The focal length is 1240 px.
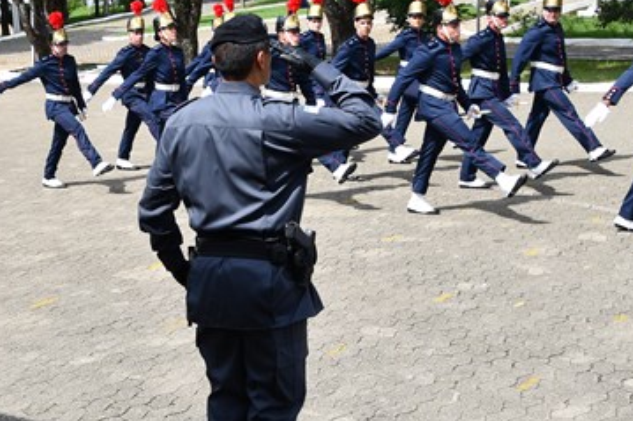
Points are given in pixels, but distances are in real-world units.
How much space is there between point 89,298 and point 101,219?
2.97m

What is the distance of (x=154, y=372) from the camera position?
657cm

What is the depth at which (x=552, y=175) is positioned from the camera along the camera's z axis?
497 inches

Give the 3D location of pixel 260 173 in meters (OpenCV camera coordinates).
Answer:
(-0.19, -0.13, 4.18)

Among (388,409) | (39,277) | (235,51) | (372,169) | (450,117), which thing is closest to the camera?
(235,51)

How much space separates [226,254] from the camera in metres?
4.24

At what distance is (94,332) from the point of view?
24.2 ft

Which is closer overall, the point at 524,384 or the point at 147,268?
the point at 524,384

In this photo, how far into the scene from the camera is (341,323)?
7456 mm

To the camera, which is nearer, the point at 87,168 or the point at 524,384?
the point at 524,384

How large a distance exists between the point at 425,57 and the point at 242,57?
6.89 meters

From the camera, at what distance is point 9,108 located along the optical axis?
71.7ft

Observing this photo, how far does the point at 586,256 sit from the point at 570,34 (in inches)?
827

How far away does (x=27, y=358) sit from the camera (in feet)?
22.6

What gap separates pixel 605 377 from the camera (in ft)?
21.0

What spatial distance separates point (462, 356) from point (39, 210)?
595 centimetres

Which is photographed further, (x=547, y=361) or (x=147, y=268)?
(x=147, y=268)

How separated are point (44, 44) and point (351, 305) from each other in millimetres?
20050

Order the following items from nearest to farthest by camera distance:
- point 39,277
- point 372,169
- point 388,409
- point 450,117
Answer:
point 388,409
point 39,277
point 450,117
point 372,169

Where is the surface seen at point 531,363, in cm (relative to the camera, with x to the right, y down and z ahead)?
(110, 79, 662)

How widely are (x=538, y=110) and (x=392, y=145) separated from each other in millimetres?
1585

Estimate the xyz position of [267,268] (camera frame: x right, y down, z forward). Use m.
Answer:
(-0.17, 0.20, 4.18)

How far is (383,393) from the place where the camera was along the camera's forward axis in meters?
6.20
